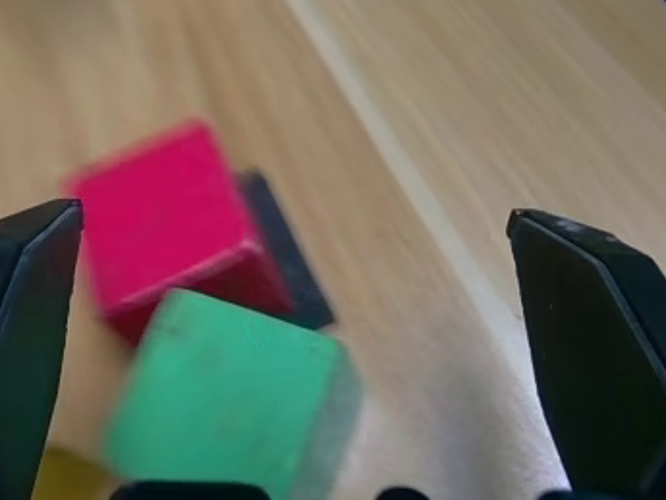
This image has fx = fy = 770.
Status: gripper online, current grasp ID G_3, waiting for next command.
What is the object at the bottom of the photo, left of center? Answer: A green block
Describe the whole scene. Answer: A red block and a green block sit close together on a light wood-grain surface, with a dark flat-sided object beside the red one. Dark gripper fingers show at the left and right edges, and part of something yellowish is visible at the bottom left. The picture is somewhat blurry.
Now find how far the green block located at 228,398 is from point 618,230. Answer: 10.4 centimeters.
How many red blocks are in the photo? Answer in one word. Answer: One
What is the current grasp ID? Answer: G_3
